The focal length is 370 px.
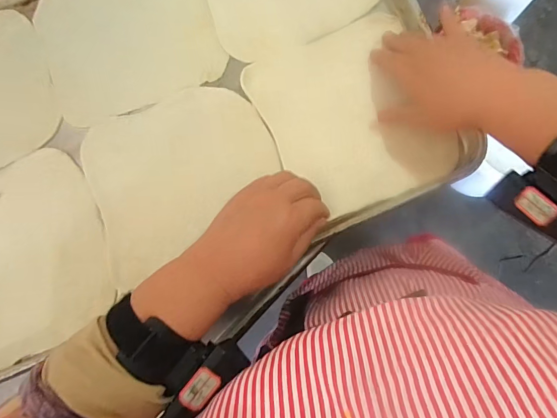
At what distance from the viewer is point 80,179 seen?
1.396ft

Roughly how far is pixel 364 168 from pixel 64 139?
328 millimetres

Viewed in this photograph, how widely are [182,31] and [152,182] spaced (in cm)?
17.5

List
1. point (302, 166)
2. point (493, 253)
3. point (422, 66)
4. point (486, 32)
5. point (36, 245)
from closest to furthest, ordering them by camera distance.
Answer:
point (422, 66) → point (302, 166) → point (36, 245) → point (486, 32) → point (493, 253)

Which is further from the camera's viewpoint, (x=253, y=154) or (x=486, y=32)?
(x=486, y=32)

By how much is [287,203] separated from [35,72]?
337 mm

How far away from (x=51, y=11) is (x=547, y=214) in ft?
1.83

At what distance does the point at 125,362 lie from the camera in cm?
27.0

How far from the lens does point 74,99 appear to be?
0.43m

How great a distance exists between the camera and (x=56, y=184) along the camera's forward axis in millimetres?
430

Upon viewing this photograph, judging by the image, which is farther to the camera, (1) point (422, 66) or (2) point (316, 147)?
(2) point (316, 147)

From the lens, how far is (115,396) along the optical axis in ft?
0.87

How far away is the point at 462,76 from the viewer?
0.917 ft

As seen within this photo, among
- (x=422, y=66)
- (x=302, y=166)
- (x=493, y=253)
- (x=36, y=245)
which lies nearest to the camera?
(x=422, y=66)

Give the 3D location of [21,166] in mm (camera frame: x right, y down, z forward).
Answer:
(-271, -48, 437)

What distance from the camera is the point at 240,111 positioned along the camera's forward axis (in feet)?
1.33

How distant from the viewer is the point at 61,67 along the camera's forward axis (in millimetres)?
441

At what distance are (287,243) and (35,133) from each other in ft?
1.06

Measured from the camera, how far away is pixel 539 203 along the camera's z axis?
26.3cm

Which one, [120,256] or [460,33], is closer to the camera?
[460,33]

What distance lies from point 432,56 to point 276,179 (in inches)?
6.99

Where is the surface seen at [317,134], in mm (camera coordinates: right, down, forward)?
(44, -80, 388)

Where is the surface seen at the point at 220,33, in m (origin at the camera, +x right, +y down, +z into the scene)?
(-0.063, -0.198, 0.418)
